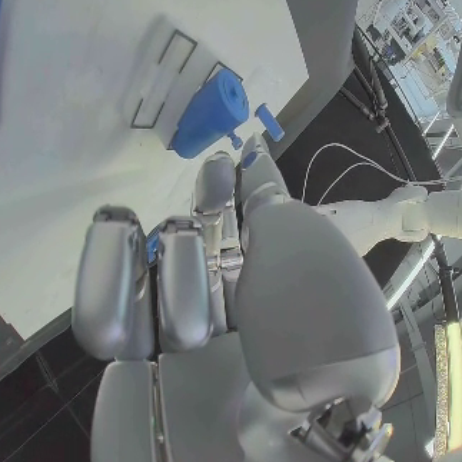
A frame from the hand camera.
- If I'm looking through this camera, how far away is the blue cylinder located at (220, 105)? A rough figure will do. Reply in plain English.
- Approximately 113 mm.
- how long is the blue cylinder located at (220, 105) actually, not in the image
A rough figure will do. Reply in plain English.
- That's around 61 mm.
